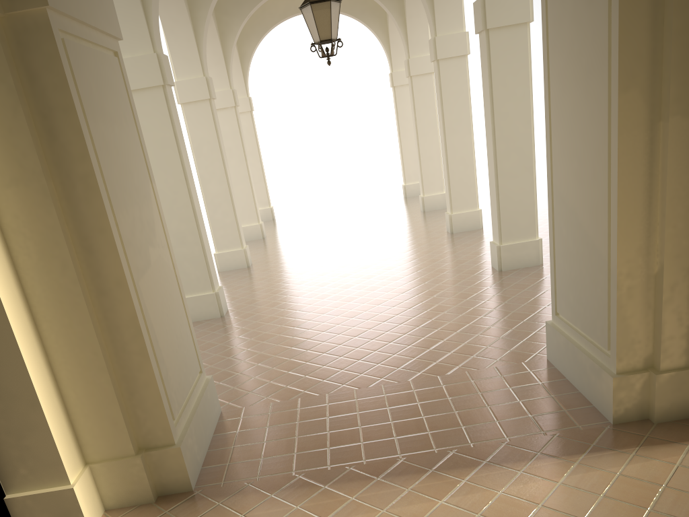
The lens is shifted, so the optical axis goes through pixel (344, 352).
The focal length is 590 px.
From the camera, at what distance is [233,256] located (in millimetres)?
13274

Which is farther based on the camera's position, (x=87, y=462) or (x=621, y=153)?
(x=87, y=462)

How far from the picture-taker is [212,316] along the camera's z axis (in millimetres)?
9778

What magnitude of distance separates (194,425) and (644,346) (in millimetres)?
3811

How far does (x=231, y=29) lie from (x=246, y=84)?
3966mm

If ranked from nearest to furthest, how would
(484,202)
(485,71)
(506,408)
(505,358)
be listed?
(506,408)
(505,358)
(485,71)
(484,202)

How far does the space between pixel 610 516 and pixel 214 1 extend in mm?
12087

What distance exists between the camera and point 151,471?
4819 mm

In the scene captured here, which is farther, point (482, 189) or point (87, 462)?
point (482, 189)

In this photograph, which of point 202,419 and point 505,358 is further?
point 505,358

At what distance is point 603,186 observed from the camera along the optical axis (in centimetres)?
443

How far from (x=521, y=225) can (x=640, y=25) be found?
570cm

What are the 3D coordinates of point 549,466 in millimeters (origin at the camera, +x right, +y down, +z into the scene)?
(1540, 854, 4429)

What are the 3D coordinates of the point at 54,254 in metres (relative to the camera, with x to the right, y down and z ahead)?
(-2.03, -0.69, 4.12)

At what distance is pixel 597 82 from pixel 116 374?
13.7 ft

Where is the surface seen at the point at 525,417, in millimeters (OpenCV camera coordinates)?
(1584, 565, 5167)

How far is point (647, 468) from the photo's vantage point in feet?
13.8

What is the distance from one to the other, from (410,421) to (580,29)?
11.2 ft

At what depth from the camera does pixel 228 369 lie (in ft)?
24.4

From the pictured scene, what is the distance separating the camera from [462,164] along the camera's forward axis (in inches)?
504

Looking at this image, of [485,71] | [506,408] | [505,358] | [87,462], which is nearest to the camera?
[87,462]

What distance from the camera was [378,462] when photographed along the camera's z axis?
15.9ft

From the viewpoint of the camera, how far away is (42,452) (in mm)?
4325
